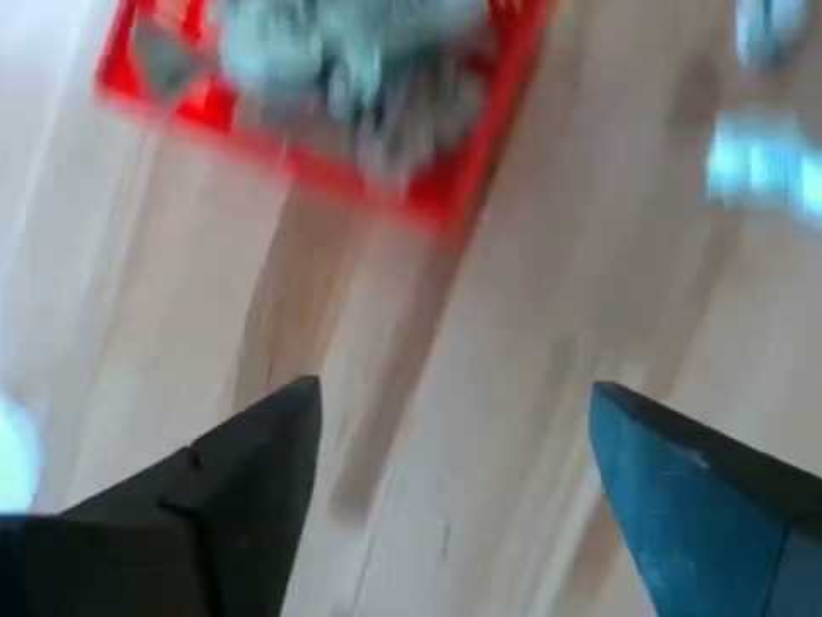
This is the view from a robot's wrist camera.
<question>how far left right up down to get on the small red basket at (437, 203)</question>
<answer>1 millimeter to the left and 20 millimeters up should do it.</answer>
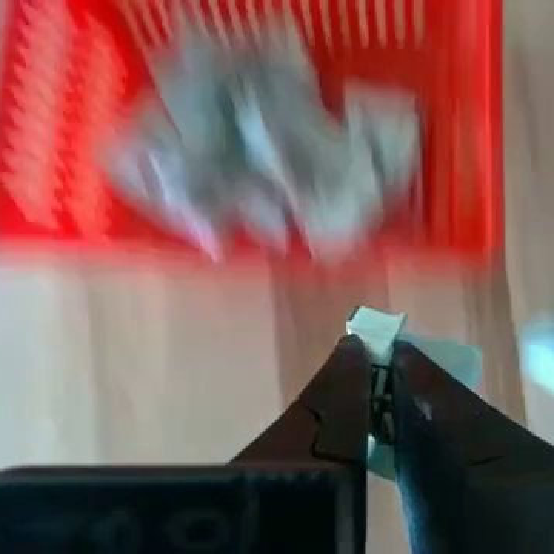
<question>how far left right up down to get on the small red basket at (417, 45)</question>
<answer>20 millimeters to the right and 76 millimeters up should do it.</answer>
